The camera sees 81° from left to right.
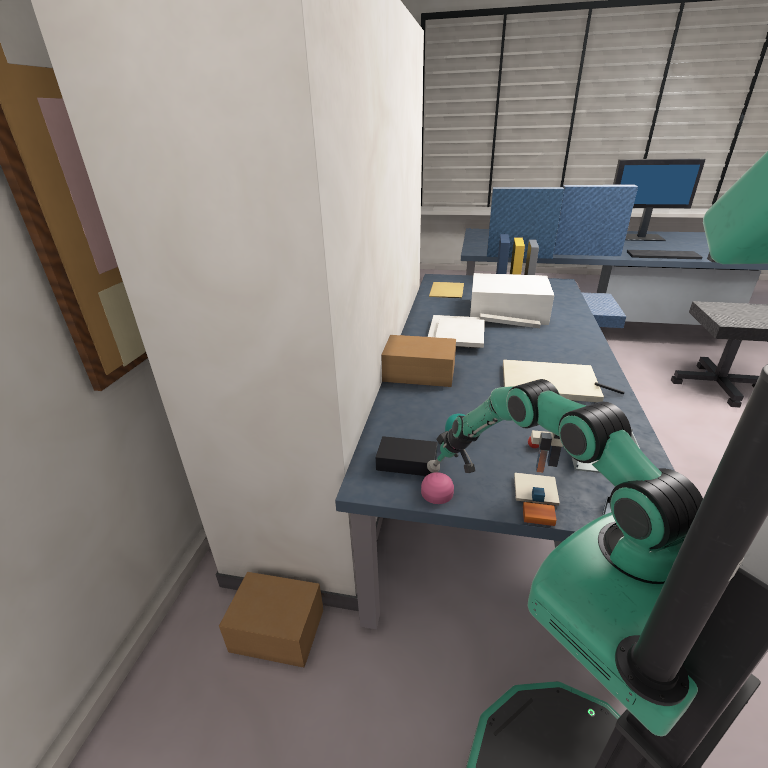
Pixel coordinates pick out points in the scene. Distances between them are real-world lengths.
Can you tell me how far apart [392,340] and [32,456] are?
1.41 meters

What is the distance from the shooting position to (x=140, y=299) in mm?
1340

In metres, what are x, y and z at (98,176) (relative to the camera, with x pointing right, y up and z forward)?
(-0.744, 0.541, 1.171)

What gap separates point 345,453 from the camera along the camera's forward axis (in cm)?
152.6

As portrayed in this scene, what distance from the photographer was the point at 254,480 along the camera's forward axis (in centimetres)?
164.4

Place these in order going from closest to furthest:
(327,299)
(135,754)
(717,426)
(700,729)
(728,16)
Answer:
(700,729)
(327,299)
(135,754)
(717,426)
(728,16)

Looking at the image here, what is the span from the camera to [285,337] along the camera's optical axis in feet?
4.29

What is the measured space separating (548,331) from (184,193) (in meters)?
1.99

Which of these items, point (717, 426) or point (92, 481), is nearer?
point (92, 481)

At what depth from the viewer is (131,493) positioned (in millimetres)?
1734

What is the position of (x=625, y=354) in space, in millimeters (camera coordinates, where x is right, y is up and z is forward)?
(2088, 255, 3885)

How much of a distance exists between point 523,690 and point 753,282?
3.78m

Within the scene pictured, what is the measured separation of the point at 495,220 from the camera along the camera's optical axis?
3279 millimetres

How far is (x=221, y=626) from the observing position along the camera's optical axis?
66.58 inches

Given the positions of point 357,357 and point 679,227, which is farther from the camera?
point 679,227

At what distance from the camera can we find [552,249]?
3.30m

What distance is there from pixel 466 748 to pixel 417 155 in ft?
9.13

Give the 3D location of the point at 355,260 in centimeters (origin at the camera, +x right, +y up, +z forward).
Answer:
(-9.2, 40.0, 145.7)

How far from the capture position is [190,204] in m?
1.16

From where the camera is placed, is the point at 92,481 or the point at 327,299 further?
the point at 92,481

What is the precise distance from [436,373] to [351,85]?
3.708 feet

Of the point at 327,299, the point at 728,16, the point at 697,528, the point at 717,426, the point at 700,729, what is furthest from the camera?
the point at 728,16

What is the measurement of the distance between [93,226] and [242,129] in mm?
690
